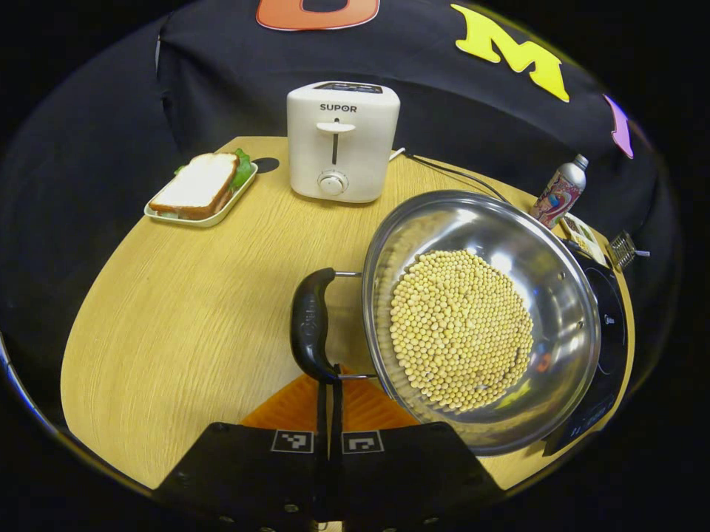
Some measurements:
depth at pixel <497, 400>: 156 millimeters
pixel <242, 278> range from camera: 207 millimeters
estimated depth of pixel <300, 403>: 95 millimeters
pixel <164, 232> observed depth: 227 millimeters
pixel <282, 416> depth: 82 millimeters
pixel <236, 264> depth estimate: 216 millimeters
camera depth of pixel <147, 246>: 211 millimeters
